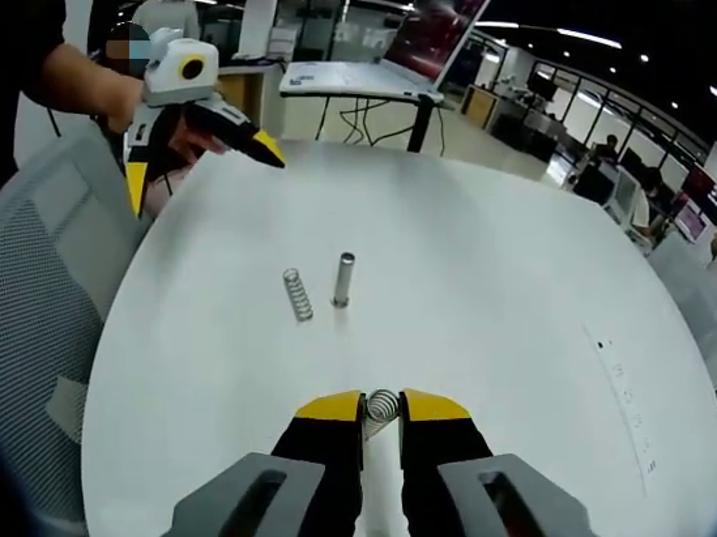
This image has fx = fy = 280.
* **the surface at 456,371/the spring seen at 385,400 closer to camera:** spring seen at 385,400
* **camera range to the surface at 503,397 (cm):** 20.4
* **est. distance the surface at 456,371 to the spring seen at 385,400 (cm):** 13.0
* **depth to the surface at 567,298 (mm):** 314
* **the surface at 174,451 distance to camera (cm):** 13.2
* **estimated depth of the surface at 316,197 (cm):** 37.1
